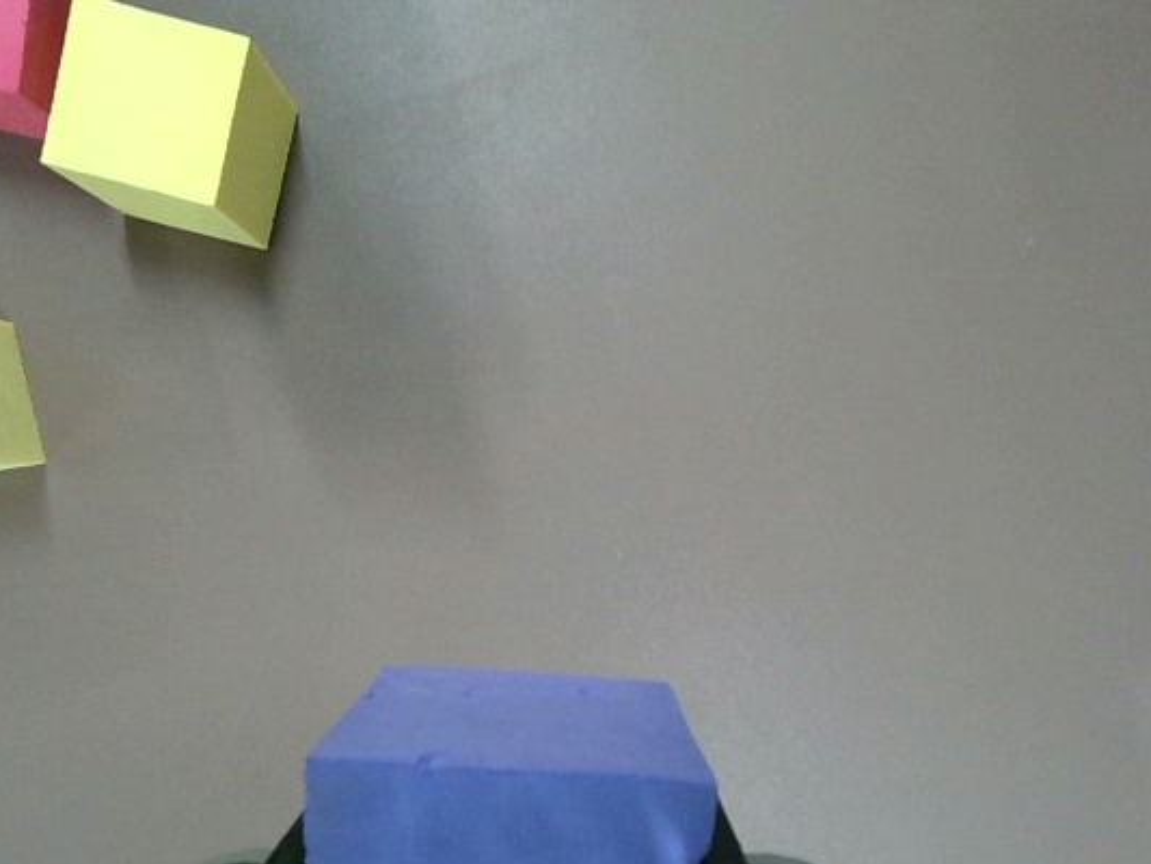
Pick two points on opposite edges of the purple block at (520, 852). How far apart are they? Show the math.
True size ≈ 5.7 cm
Edge pixels: (307, 852), (705, 852)
Apparent size = 705 − 307 = 398 px
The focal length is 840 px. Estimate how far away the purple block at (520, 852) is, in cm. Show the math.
Depth = focal length × true size / apparent size = 840 × 5.7 / 398 = 12.0 cm
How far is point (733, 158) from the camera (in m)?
0.362
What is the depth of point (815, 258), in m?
0.367
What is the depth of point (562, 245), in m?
0.362
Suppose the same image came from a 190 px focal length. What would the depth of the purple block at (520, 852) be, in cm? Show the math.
Depth = focal length × true size / apparent size = 190 × 5.7 / 398 = 2.7 cm
